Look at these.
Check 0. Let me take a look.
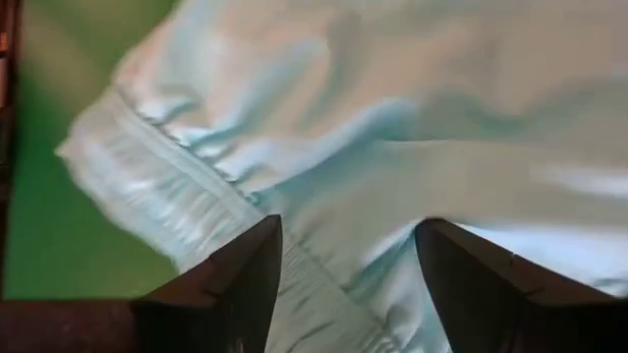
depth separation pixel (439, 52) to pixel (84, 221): 38 millimeters
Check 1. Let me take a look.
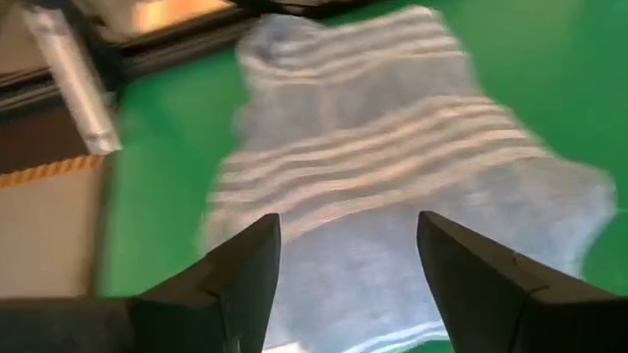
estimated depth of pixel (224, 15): 406 millimeters
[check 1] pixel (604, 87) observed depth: 296 millimeters
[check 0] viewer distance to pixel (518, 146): 172 millimeters
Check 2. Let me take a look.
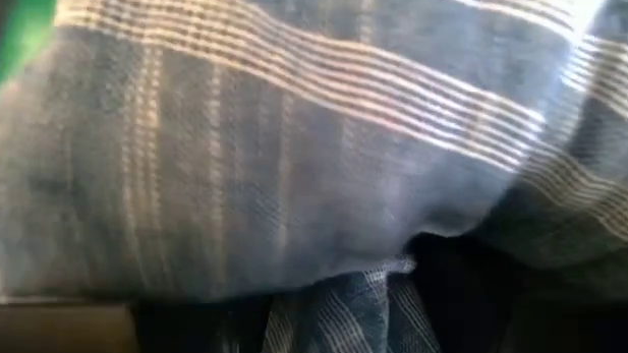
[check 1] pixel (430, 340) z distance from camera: 205 millimeters
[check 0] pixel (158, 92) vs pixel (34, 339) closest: Pixel (34, 339)
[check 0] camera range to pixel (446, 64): 186 millimeters
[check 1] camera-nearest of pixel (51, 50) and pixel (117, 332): Pixel (117, 332)
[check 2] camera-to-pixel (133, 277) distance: 69 millimeters
